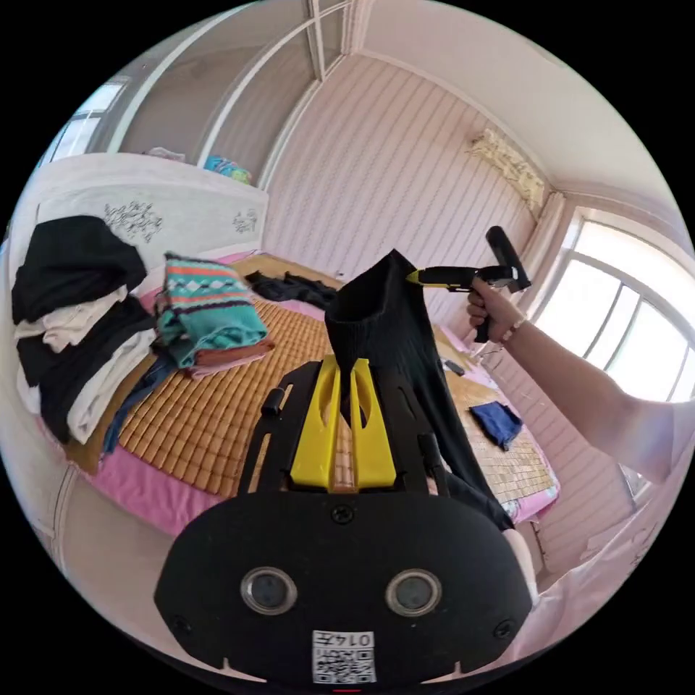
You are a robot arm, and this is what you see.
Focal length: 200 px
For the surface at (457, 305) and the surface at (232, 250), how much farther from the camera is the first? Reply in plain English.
Along the optical axis, the surface at (457, 305) is offset behind the surface at (232, 250) by 1.06 m.
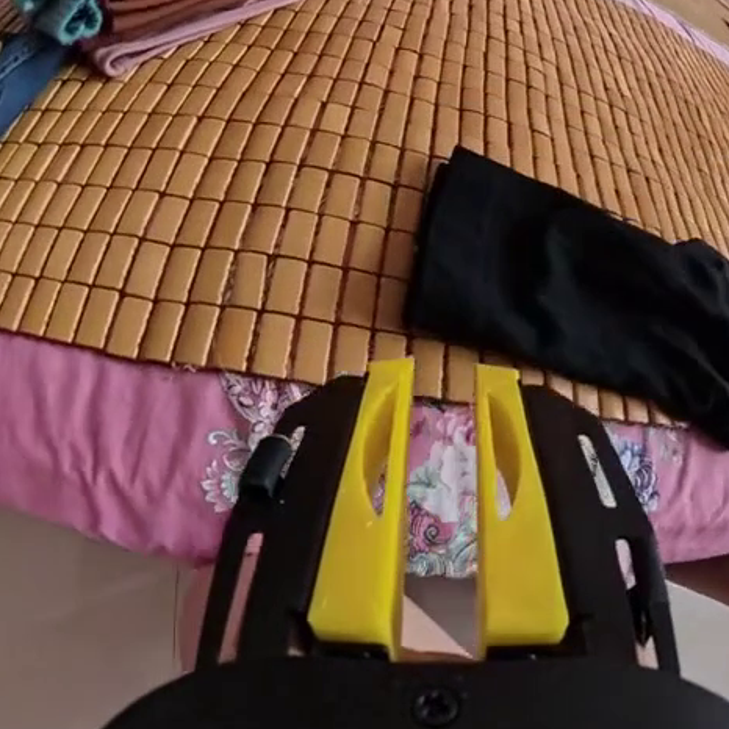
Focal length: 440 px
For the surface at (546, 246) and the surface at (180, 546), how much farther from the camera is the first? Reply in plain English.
Along the optical axis, the surface at (546, 246) is offset behind the surface at (180, 546) by 0.06 m.
